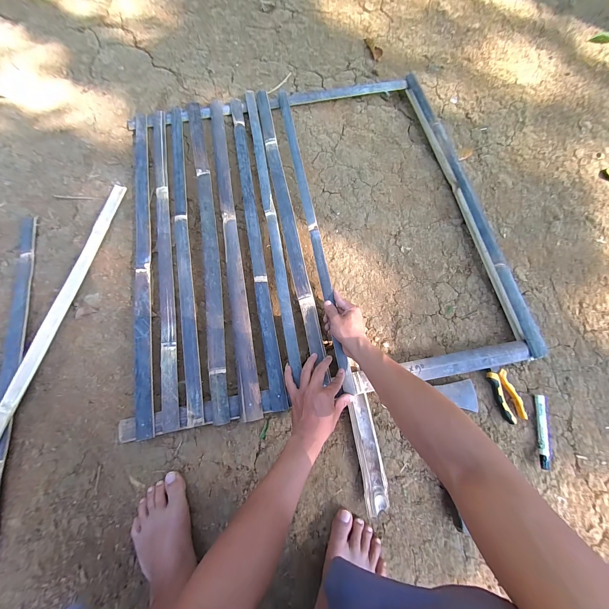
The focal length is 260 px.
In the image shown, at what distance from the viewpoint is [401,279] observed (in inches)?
25.70

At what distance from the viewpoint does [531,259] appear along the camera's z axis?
2.242 feet

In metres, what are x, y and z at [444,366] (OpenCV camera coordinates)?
(0.297, 0.131, 0.546)

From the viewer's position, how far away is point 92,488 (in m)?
0.497

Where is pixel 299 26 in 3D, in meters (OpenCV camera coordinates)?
(-0.020, -1.032, 0.956)

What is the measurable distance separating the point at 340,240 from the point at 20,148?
0.974 m

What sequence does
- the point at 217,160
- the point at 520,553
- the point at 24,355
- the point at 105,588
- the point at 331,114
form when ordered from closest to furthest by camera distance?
1. the point at 520,553
2. the point at 105,588
3. the point at 24,355
4. the point at 217,160
5. the point at 331,114

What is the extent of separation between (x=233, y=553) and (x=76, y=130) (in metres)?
1.125

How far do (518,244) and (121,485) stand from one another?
1083 millimetres

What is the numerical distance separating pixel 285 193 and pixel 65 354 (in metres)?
0.645

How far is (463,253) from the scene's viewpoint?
26.46 inches

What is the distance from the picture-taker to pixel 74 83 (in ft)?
2.710

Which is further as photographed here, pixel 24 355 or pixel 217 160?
pixel 217 160

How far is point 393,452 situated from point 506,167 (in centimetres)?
86.7

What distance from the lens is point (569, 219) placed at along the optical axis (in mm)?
723

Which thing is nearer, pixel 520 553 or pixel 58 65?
pixel 520 553

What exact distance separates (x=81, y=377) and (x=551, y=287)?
114.6 centimetres

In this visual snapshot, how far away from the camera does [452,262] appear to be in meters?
0.665

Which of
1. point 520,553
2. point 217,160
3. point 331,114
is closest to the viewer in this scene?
point 520,553

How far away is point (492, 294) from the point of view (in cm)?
63.3

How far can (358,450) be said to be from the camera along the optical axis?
1.654 feet

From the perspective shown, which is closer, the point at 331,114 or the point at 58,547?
the point at 58,547

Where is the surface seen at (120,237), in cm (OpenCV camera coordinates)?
(-48.2, -17.5, 67.4)
